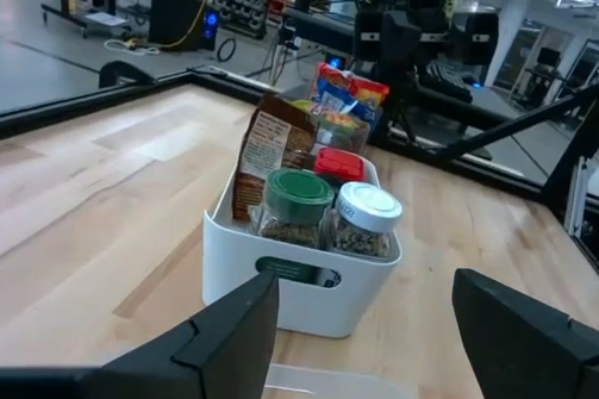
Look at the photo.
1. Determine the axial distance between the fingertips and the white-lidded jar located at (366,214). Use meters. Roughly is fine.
Close to 0.13 m.
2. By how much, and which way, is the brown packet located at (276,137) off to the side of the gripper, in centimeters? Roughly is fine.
7 cm left or so.
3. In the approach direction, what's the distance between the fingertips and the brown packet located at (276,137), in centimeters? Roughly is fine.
About 28 cm.
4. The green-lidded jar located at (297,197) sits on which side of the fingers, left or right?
It's left for the green-lidded jar located at (297,197).
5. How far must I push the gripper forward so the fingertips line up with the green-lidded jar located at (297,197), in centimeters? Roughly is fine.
Approximately 13 cm.
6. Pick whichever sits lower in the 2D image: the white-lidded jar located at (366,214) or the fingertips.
The fingertips are lower in the 2D image.
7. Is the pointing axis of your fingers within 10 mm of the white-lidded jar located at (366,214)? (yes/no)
No
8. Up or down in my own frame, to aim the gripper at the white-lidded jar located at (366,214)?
The gripper should go down.
